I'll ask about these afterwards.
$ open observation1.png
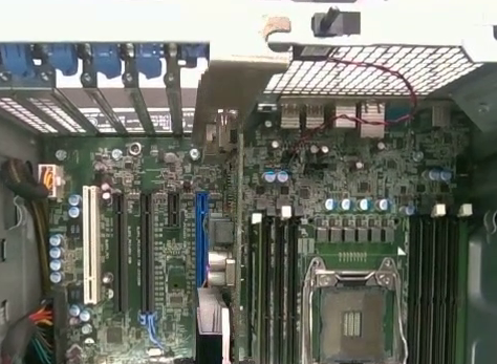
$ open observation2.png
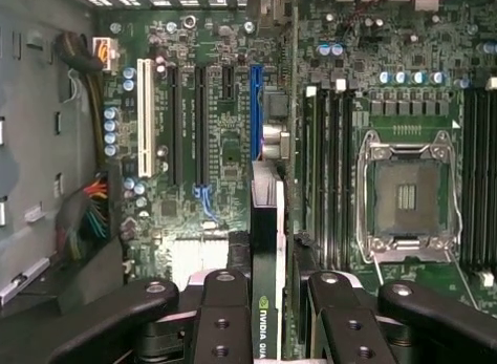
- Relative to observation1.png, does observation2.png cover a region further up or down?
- Down.
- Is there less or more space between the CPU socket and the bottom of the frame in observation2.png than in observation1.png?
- More.
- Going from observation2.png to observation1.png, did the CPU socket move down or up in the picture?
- Down.
